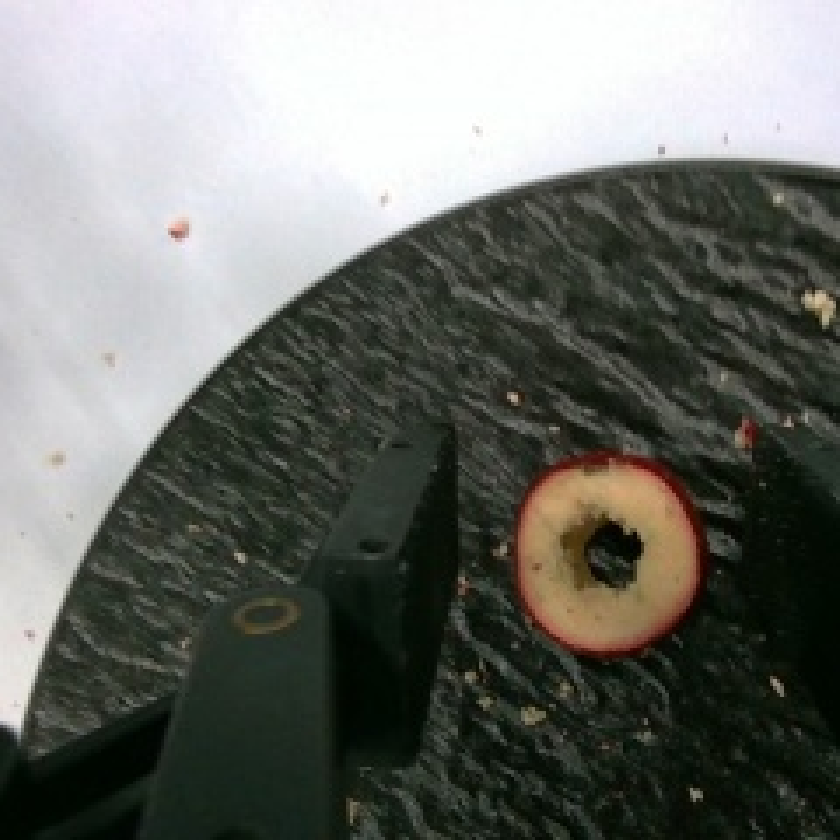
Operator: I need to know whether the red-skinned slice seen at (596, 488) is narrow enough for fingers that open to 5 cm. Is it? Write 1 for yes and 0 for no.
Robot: 1
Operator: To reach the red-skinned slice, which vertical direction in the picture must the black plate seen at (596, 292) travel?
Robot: down
